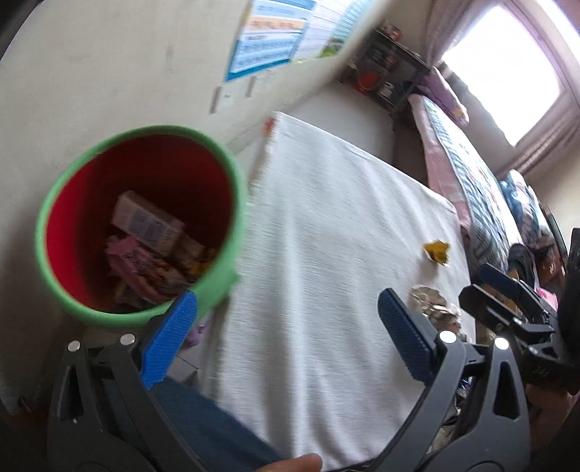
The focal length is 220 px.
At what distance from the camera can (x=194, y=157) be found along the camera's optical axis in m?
0.254

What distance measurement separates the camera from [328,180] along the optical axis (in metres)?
0.339

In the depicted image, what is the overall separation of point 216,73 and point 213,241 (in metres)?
0.400

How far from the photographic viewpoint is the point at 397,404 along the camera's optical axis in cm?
20.5

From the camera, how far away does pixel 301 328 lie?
21.6cm

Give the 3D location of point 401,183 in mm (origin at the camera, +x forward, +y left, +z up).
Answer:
(436, -248, 97)

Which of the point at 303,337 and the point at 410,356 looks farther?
the point at 303,337

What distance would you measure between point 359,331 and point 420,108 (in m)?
1.708

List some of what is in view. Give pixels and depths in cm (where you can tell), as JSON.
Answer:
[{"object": "white cloth", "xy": [326, 236], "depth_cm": 28.6}, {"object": "small yellow wrapper", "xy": [438, 251], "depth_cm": 34.1}, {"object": "carton", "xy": [145, 222], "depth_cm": 27.8}, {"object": "crumpled silvery wrapper", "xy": [433, 303]}]

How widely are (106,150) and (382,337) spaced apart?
437mm

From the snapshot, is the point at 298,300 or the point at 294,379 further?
the point at 298,300

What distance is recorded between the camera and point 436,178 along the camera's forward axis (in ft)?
2.302

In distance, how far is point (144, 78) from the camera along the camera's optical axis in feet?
0.813

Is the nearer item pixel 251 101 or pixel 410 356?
pixel 410 356

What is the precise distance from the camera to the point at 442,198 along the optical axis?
1.640ft

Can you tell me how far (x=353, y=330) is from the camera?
9.38 inches

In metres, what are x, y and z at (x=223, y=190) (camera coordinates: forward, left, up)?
(0.244, 0.074, 0.044)

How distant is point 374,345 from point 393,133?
196.5 cm
